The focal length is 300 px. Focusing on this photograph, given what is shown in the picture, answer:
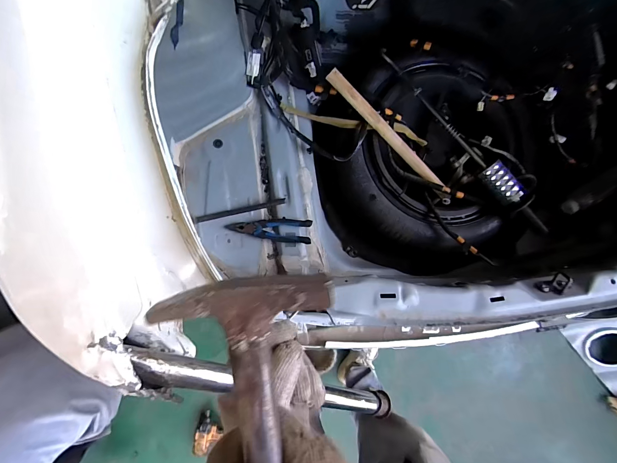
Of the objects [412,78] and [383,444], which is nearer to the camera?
[383,444]

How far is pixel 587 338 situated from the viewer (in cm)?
138.1

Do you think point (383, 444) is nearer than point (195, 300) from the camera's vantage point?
No

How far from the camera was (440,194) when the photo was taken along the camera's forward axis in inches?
31.84

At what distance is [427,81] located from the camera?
2.717ft

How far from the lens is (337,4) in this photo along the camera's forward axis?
0.912 m

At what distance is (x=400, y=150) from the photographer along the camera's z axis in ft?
2.534

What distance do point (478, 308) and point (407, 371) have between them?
2.741ft

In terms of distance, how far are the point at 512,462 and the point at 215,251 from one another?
4.871ft

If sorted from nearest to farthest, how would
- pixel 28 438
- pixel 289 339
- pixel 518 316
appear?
pixel 289 339 < pixel 518 316 < pixel 28 438

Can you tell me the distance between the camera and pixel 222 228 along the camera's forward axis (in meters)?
0.715

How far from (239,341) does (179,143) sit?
673mm

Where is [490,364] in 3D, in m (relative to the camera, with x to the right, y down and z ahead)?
(0.760, 0.556, 1.247)

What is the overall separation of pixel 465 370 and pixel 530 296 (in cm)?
89.0

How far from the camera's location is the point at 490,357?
4.072 ft

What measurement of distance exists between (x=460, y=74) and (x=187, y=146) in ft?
2.441

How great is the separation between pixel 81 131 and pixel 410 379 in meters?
1.379

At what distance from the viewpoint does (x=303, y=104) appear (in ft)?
2.616

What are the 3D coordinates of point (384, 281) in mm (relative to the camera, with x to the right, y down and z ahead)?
(134, 88, 528)

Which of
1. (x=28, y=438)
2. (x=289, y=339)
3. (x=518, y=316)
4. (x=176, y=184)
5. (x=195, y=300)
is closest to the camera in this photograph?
(x=195, y=300)

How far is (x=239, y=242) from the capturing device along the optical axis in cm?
71.5

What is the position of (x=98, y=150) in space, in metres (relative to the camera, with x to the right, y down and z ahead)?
(-0.139, -0.054, 0.198)

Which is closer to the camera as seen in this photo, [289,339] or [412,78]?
[289,339]
